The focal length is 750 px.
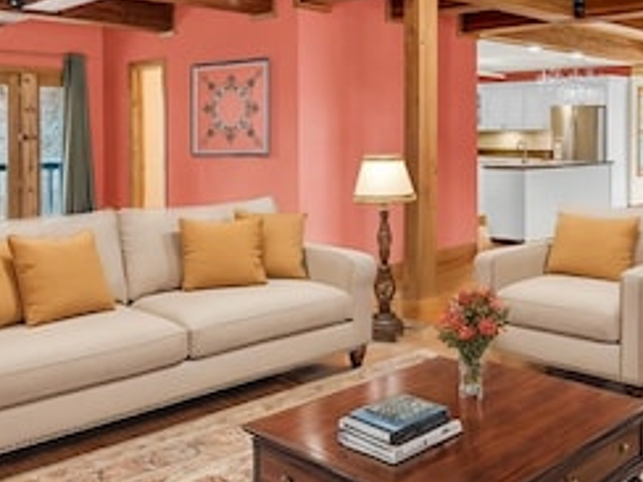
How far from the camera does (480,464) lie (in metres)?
2.05

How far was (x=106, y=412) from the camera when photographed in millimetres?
3367

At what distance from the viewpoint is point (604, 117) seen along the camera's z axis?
10.6 m

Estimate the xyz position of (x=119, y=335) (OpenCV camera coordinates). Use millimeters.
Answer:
(-780, 362, 3396)

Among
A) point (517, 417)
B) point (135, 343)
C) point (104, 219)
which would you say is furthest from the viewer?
point (104, 219)

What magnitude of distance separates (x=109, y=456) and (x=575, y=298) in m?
2.11

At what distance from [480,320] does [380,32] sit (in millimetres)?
4270

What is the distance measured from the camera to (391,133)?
20.4ft

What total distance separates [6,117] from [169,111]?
81.2 inches

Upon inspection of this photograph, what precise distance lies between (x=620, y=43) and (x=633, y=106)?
2.75 m

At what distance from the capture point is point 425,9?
15.1ft

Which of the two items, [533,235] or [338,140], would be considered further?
[533,235]

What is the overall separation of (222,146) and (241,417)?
346 cm

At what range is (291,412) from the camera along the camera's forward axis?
2.51m

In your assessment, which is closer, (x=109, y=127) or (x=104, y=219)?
(x=104, y=219)

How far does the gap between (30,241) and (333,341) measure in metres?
1.46

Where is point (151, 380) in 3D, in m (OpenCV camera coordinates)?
(-0.66, 0.56, 3.46)

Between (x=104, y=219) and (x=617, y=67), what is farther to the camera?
(x=617, y=67)

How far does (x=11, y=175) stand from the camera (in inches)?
338

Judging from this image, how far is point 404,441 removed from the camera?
213cm

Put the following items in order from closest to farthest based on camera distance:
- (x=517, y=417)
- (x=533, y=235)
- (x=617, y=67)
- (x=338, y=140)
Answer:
(x=517, y=417) → (x=338, y=140) → (x=533, y=235) → (x=617, y=67)

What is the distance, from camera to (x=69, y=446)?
3.45 meters

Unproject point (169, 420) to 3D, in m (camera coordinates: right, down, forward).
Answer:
(-0.61, 0.76, 3.64)
